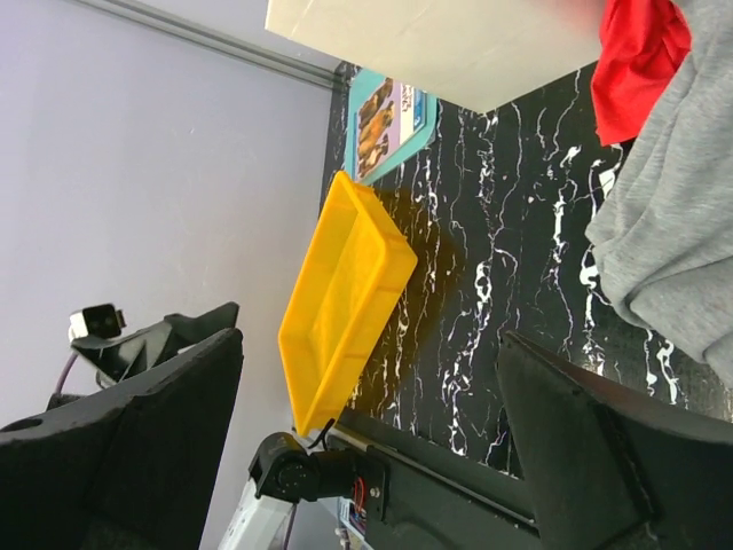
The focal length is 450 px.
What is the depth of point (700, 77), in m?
0.207
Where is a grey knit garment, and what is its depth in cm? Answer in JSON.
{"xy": [660, 234], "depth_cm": 25.2}
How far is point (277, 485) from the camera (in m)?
0.569
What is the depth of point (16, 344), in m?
0.735
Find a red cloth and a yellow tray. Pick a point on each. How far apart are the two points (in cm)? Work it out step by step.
Red cloth: at (645, 33), depth ~ 28.5 cm
Yellow tray: at (360, 262), depth ~ 74.4 cm
Offset across the image ~ 23.4 cm
Depth offset = 74.4 - 28.5 = 45.9 cm
Distance = sqrt(offset across the image**2 + depth offset**2) = sqrt(23.4**2 + 45.9**2) = 51.5 cm
